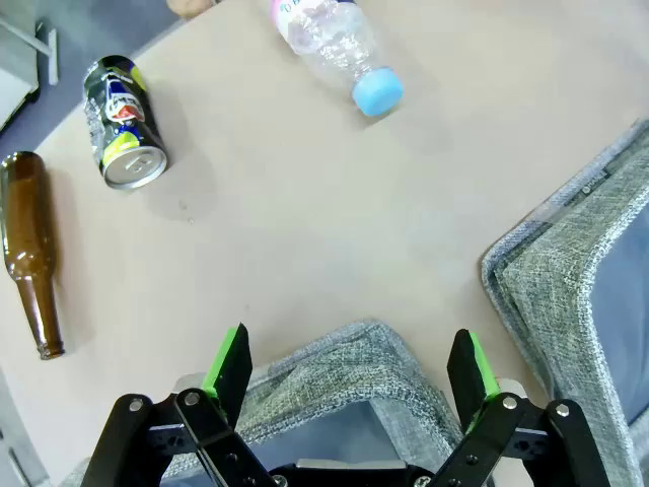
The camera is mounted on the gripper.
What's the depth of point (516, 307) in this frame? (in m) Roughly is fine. ~0.20m
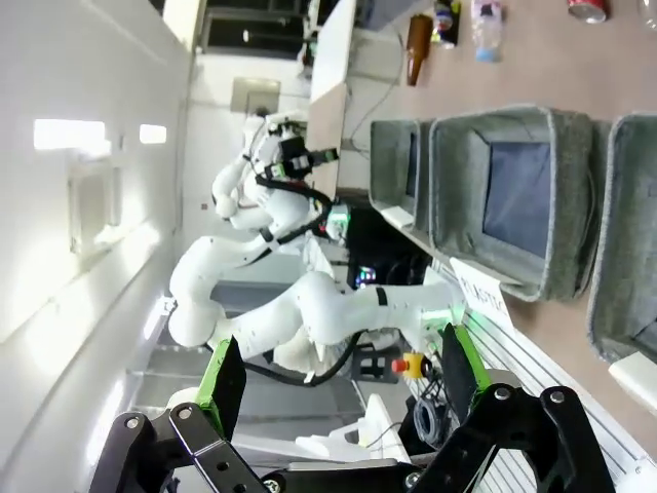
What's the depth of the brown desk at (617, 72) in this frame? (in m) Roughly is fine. ~0.31m
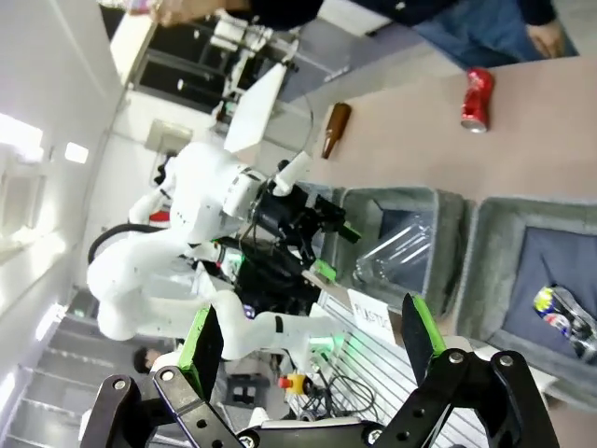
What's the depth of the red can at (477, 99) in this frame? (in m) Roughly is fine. ~0.54m
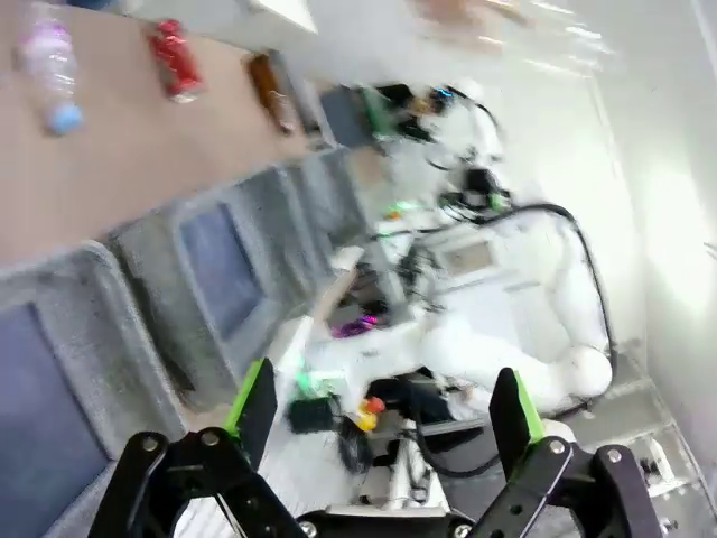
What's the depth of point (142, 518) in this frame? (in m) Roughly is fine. ~0.07m
